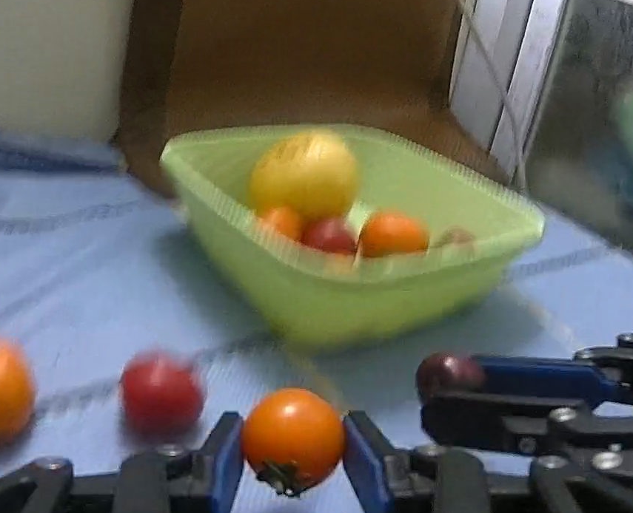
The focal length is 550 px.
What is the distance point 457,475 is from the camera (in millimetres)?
89

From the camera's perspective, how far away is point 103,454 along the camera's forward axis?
0.177 m

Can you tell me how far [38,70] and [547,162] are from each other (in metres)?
0.565

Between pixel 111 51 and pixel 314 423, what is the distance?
384mm

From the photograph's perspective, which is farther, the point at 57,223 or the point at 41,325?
the point at 57,223

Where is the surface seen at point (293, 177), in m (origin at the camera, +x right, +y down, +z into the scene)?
(-0.012, -0.043, 0.298)

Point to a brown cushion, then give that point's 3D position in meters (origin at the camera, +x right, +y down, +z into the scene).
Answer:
[289,12], at (-0.023, -0.218, 0.455)

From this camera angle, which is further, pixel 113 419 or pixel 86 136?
pixel 86 136

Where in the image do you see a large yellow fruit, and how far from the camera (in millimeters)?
[305,171], 298 millimeters

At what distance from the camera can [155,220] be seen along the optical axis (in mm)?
340

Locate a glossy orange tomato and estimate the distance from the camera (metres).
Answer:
(292, 440), 0.130 metres

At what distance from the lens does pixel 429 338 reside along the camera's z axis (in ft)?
0.904

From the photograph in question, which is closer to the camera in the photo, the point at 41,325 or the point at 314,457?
the point at 314,457

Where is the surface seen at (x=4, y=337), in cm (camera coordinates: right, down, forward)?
(-14.0, 3.4, 21.6)

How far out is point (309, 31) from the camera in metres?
0.477

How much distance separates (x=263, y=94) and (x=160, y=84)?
98mm

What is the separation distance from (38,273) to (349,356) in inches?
6.54

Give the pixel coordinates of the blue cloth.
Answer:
[52,270]

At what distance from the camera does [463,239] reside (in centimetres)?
32.3

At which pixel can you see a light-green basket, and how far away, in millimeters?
(363, 300), 229 millimeters

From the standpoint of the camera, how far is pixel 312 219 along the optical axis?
1.000 feet

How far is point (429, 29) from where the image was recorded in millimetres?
565
